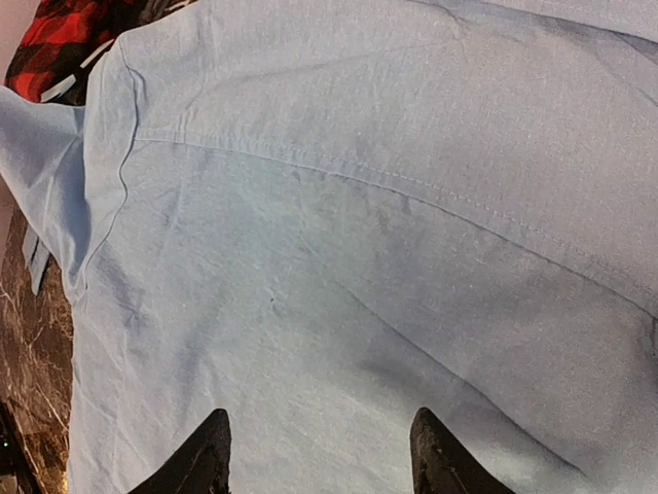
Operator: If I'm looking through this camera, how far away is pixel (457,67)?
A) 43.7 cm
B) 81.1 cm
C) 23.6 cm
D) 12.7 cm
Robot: D
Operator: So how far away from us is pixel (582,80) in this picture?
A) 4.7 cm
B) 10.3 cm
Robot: B
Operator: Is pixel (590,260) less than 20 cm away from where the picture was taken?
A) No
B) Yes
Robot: B
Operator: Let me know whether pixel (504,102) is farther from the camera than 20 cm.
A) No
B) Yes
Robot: A
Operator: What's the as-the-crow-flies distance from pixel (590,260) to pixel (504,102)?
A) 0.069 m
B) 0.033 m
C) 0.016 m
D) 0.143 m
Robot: A
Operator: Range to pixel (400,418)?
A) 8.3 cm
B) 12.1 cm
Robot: B
